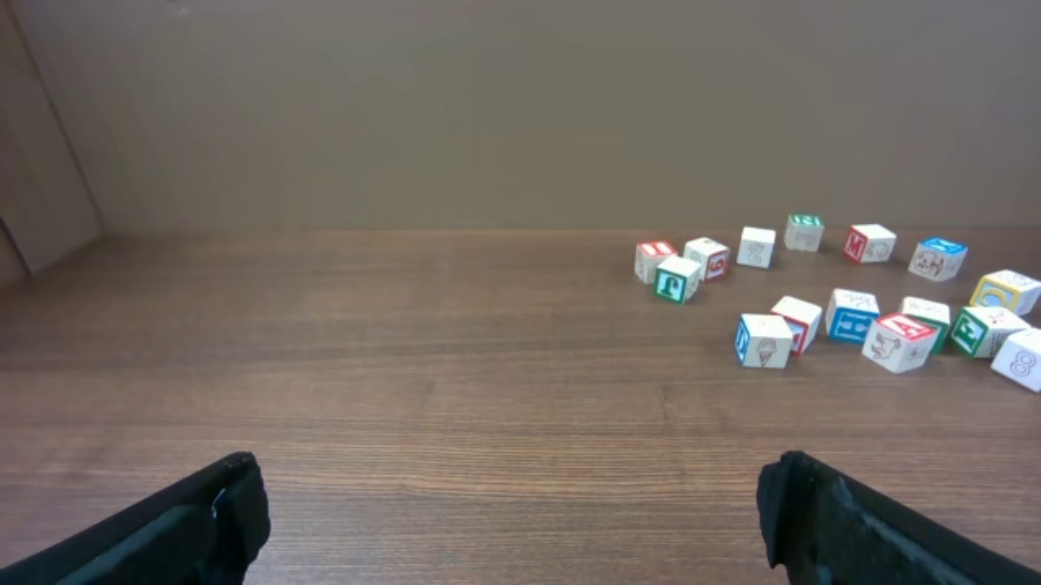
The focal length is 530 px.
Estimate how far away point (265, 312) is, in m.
0.472
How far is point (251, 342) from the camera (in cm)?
43.2
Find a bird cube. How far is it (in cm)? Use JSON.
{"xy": [765, 333], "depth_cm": 37.7}
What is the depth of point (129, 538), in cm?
6.4
